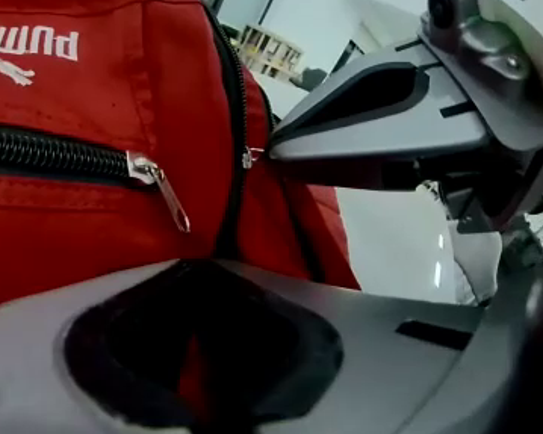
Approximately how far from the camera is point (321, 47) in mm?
3943

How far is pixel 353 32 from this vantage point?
4.111m

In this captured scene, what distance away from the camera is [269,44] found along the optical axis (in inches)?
76.33

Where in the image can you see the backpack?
[11, 217]

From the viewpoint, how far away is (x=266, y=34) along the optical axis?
1894 mm

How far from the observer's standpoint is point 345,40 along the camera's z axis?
4174 millimetres

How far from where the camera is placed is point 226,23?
8.648ft
